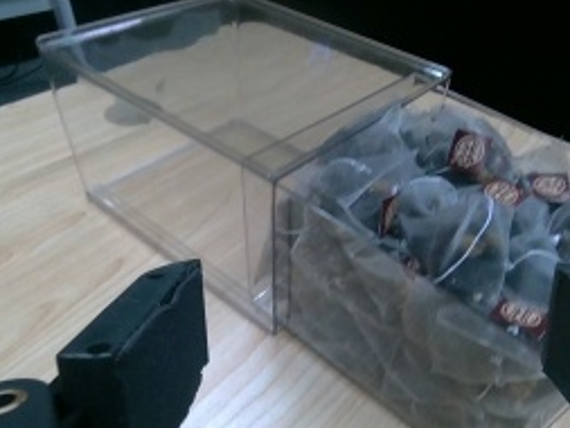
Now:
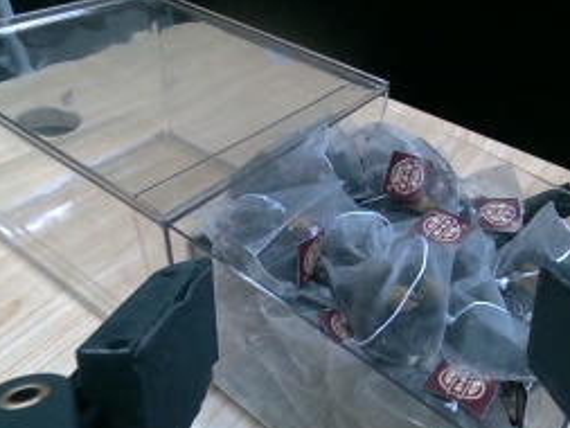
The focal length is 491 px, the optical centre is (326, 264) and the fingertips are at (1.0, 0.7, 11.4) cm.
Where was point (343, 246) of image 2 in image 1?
[415, 207]
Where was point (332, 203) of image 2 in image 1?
[405, 171]
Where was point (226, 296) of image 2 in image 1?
[315, 247]
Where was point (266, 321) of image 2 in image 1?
[353, 265]
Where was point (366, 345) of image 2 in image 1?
[438, 284]
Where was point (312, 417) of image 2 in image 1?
[384, 354]
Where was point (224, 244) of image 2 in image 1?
[316, 201]
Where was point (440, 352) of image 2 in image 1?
[501, 292]
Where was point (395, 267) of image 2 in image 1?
[463, 222]
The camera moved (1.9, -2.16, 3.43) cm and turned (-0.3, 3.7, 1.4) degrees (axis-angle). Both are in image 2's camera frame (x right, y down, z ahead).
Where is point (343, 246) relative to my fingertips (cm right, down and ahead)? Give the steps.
In image 1: (415, 207)
Lens distortion: small
With the camera's turn undone = (415, 207) rotated by (0.3, -3.7, -1.4) degrees = (381, 203)
Parallax in y = 203 - 246 = -43 px
Pixels from centre = 203 - 264 = -61 px
Depth = (focal length * move down - pixels from centre * move ahead) / parallax = (491 * (-2.16) - (-61) * 3.43) / (-43) = (-1060.56 - (-209.23)) / (-43) = -851.33 / (-43) = 19.8 cm
Right of the camera = (x - centre x) * depth / focal length = (343 - 326) * 19.8 / 491 = 0.7 cm
Down from the camera = (y - centre y) * depth / focal length = (246 - 264) * 19.8 / 491 = -0.7 cm
From the fingertips = (right, down, depth) - fingertips = (0.7, -0.7, 19.8) - (1.0, 0.7, 11.4) = (-0.3, -1.4, 8.4) cm
Is that point where the fingertips would close? no
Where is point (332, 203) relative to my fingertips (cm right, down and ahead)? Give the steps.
In image 1: (405, 171)
Lens distortion: small
With the camera's turn undone = (405, 171) rotated by (0.3, -3.7, -1.4) degrees = (371, 168)
Parallax in x = 371 - 332 = 39 px
Pixels from centre = 371 - 326 = 45 px
Depth = (focal length * move right - pixels from centre * move ahead) / parallax = (491 * 1.9 - 45 * 3.43) / 39 = (932.9 - 154.35) / 39 = 778.55 / 39 = 20.0 cm
Right of the camera = (x - centre x) * depth / focal length = (332 - 326) * 20.0 / 491 = 0.2 cm
Down from the camera = (y - centre y) * depth / focal length = (203 - 264) * 20.0 / 491 = -2.5 cm
From the fingertips = (right, down, depth) - fingertips = (0.2, -2.5, 20.0) - (1.0, 0.7, 11.4) = (-0.8, -3.2, 8.6) cm
Is that point where the fingertips would close? no
